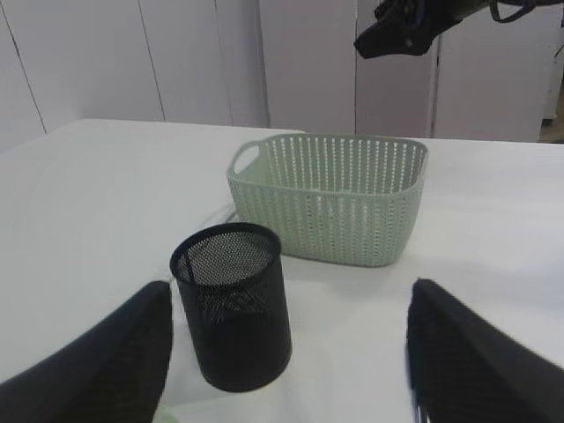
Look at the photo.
Question: Work out how far left or right the pen holder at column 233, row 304 is from the claw. Use mm. Answer in JSON. Count left as positive.
Answer: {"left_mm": 37}

Question: How far forward along the gripper's pointing direction does the pen holder sit relative to the gripper's fingertips? Use mm. Answer in JSON.
Answer: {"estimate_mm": 153}

